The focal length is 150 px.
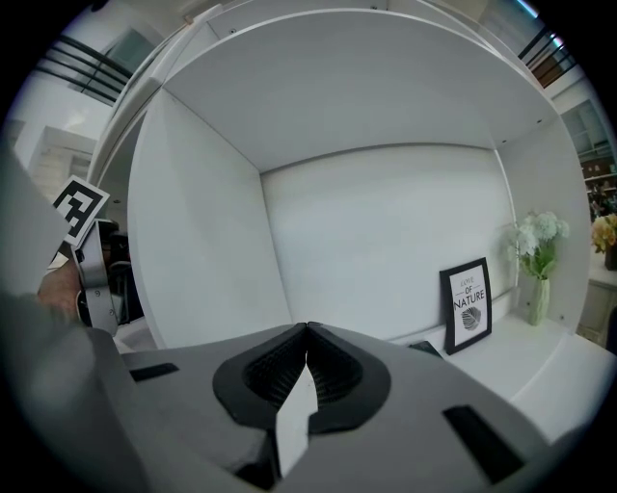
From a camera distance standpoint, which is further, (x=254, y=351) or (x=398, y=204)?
(x=398, y=204)

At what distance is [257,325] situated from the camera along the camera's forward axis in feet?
0.603

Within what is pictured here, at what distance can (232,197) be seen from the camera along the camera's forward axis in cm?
18.6

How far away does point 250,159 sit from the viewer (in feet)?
0.755

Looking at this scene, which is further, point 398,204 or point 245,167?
point 398,204

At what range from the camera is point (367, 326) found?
280 millimetres

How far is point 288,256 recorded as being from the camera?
0.293m

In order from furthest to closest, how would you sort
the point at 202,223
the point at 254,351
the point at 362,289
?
the point at 362,289, the point at 202,223, the point at 254,351

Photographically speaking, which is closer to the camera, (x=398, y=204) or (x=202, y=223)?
(x=202, y=223)

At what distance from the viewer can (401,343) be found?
0.251 meters

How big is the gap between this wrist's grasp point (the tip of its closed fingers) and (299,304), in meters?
0.201

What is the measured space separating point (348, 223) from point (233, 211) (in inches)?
7.95

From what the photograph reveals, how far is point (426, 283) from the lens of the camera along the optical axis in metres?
0.259

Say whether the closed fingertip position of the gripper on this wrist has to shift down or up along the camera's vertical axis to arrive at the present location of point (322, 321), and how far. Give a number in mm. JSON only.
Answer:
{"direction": "down", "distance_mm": 105}

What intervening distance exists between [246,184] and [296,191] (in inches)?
3.95

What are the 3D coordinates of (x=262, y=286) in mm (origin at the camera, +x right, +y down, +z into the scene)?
(-74, 63, 222)

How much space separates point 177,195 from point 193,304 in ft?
0.323

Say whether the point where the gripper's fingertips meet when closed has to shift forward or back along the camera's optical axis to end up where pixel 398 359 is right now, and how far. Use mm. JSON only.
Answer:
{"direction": "back", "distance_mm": 56}

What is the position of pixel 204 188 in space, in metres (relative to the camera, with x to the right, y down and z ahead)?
(-0.116, -0.066, 0.136)

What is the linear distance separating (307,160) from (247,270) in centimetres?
24.0

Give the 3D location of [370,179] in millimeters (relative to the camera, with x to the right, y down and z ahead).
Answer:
(124, -136, 264)

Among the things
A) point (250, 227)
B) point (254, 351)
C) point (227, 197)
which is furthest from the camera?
point (250, 227)

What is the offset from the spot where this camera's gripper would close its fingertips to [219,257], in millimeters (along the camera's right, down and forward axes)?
(-92, -42, 39)

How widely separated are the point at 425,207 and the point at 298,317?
35.9 cm

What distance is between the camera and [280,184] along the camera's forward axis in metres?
0.287

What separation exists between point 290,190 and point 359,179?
0.459 ft

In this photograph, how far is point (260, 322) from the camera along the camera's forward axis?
0.193 m
